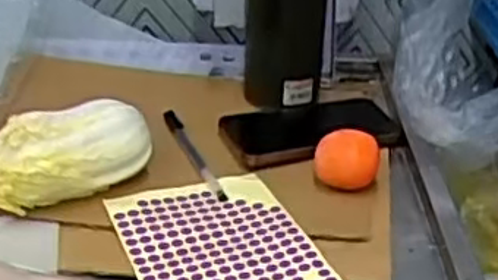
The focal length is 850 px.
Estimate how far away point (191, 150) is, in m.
0.752
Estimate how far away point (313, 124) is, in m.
0.788
